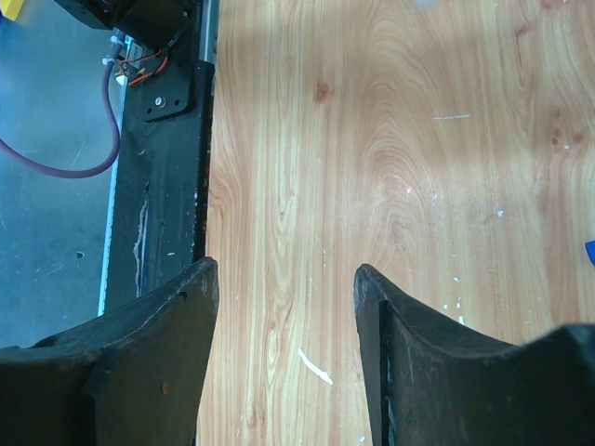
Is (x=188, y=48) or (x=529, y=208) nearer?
(x=529, y=208)

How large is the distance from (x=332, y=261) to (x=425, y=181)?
85 mm

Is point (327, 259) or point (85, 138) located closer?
point (327, 259)

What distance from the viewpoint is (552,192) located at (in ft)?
0.74

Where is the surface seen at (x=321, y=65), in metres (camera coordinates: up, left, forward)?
(0.127, -0.019, 0.320)

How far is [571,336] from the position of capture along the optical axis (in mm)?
35

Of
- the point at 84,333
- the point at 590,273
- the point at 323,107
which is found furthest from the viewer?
the point at 323,107

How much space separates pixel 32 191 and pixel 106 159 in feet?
0.52

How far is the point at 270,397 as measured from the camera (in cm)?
29.9

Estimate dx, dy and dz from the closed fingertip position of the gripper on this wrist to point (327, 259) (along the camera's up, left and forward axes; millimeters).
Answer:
(-10, -27, 142)

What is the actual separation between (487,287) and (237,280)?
18.9 centimetres

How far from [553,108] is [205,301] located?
0.23 m

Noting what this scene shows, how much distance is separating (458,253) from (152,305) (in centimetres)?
20.1

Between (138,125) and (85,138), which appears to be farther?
(85,138)

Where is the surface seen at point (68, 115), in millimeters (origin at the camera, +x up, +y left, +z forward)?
(137, 291, 505)

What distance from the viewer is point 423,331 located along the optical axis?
0.08 metres

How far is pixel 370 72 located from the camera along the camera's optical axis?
0.30m

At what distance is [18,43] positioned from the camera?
0.62 metres

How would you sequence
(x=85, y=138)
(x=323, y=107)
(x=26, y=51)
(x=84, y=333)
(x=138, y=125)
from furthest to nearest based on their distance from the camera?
1. (x=26, y=51)
2. (x=85, y=138)
3. (x=138, y=125)
4. (x=323, y=107)
5. (x=84, y=333)

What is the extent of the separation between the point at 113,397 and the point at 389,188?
0.770ft

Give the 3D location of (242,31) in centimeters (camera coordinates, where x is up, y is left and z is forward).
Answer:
(18.0, 5.2, 37.2)

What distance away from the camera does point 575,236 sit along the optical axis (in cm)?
21.6

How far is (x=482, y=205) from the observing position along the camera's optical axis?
0.24 metres

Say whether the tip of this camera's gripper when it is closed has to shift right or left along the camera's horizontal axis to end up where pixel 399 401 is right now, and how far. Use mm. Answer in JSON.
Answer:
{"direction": "right", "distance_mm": 25}

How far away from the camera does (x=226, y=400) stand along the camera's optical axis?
0.32m

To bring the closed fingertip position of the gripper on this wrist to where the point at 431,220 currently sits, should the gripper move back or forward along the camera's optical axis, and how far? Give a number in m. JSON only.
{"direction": "forward", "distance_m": 0.108}

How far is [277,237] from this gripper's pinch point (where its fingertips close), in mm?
168
